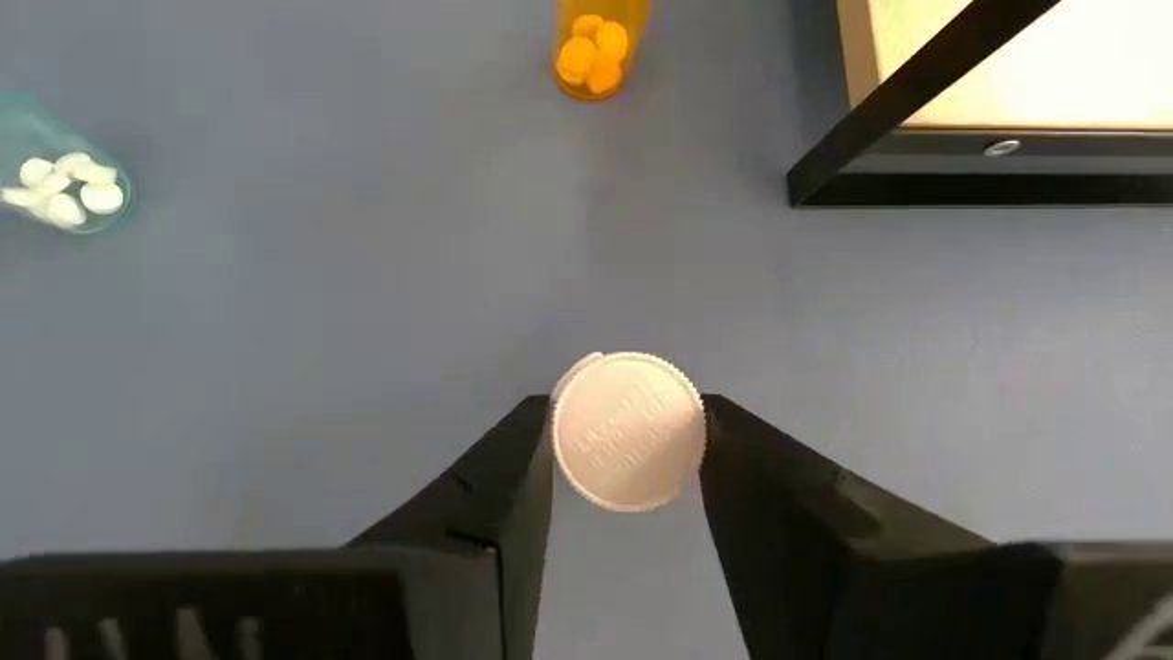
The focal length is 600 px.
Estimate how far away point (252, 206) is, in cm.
16.0
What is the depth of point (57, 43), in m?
0.16
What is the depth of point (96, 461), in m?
0.14
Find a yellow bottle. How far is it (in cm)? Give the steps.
Pixel: (596, 33)
Edge pixels: (554, 50), (635, 50)
Apparent size = 635 - 554 = 81 px
Physical size ~ 2.2 cm
Depth = focal length * physical size / apparent size = 600 * 2.2 / 81 = 16.3 cm
